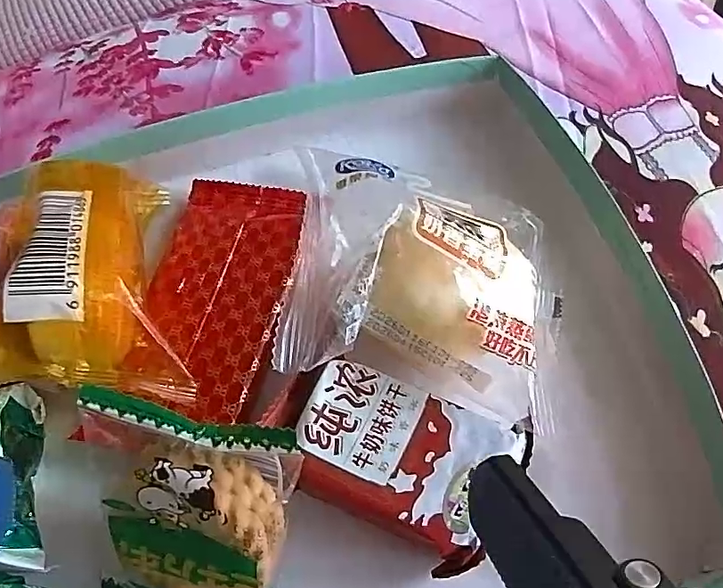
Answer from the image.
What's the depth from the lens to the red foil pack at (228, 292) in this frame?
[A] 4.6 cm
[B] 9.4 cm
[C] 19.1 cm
[C]

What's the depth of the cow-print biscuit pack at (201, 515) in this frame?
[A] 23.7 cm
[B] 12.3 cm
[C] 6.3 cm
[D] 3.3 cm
[B]

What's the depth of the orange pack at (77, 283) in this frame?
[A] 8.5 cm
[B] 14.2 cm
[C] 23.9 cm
[B]

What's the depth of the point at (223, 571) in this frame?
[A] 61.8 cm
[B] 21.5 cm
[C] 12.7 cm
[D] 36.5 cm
[C]

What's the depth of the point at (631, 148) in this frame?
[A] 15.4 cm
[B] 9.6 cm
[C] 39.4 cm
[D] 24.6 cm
[D]

